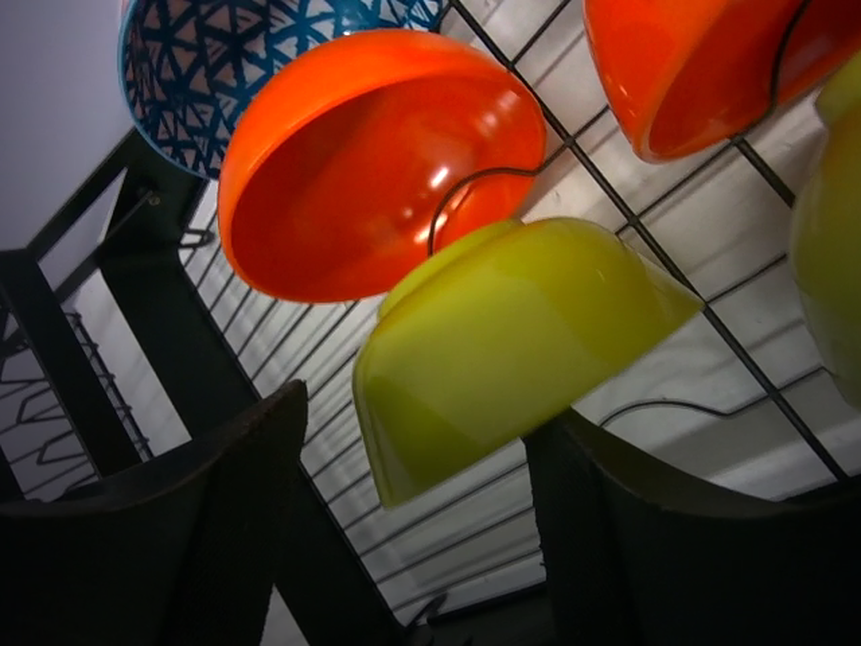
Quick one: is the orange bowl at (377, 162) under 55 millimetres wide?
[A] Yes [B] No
B
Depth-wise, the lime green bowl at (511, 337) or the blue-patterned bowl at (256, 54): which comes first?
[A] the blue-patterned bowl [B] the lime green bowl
B
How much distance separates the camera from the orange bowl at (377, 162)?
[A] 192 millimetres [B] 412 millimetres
A
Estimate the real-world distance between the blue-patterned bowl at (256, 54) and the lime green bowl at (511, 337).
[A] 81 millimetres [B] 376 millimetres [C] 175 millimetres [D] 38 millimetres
C
